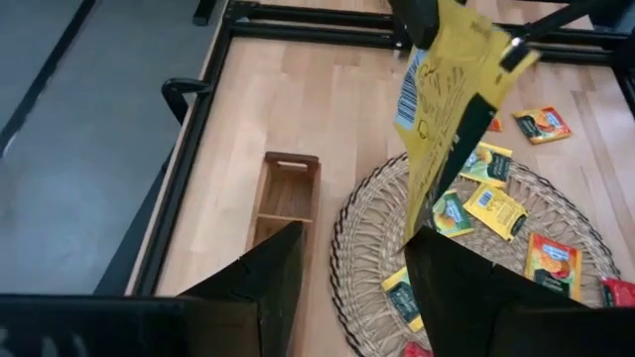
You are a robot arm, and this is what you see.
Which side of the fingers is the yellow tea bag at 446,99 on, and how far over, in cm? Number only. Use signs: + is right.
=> 2.6
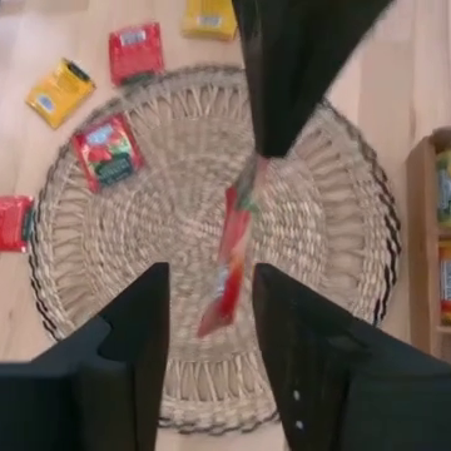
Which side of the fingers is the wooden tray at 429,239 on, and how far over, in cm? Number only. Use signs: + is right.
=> 19.8
